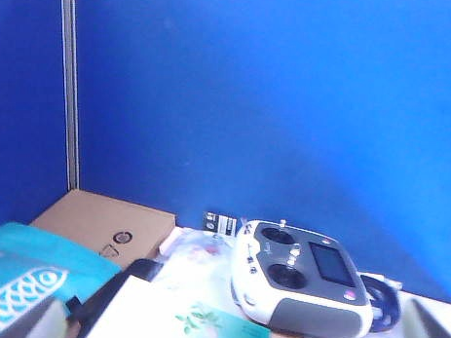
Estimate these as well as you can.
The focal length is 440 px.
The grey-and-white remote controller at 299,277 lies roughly 0.420 m from the fingertips.
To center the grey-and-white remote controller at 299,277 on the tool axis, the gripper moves 0.036 m right and 0.306 m down.
